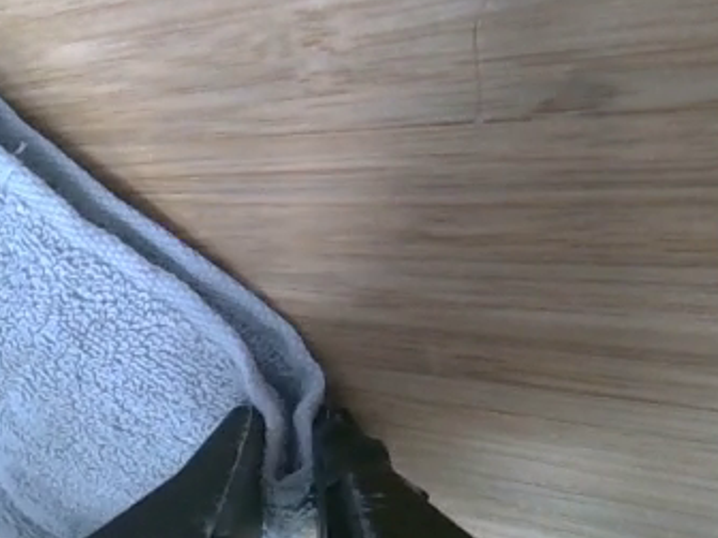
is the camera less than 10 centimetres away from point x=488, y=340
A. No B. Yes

A

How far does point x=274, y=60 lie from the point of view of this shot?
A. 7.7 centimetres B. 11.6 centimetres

B

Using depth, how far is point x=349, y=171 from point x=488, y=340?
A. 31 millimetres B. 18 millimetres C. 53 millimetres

A

